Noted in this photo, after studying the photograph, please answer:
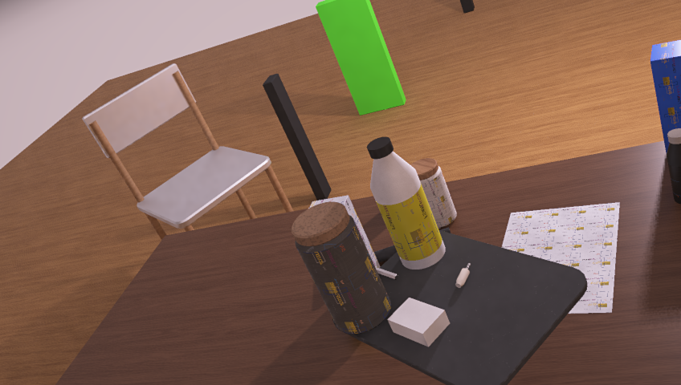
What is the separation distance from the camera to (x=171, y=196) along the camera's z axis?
259.0cm

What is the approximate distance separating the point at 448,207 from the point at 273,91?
1560 millimetres

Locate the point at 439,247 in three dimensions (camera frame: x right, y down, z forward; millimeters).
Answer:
(128, 71, 873)

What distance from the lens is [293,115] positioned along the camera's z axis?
2935 millimetres

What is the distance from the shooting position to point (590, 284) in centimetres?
114.2

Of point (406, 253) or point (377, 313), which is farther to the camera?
point (406, 253)

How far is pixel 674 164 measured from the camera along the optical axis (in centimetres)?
118.4

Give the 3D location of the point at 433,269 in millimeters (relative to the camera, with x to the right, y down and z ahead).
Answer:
(118, 99, 864)

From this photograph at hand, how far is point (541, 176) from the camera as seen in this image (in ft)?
4.804

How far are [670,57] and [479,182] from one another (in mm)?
473

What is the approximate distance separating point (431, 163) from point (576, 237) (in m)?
0.321

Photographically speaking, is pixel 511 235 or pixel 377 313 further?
pixel 511 235

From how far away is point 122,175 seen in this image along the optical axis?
260.6 cm

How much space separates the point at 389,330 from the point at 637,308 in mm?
484

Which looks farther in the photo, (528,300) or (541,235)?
(541,235)

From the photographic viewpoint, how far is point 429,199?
1.405 m

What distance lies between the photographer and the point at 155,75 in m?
2.632
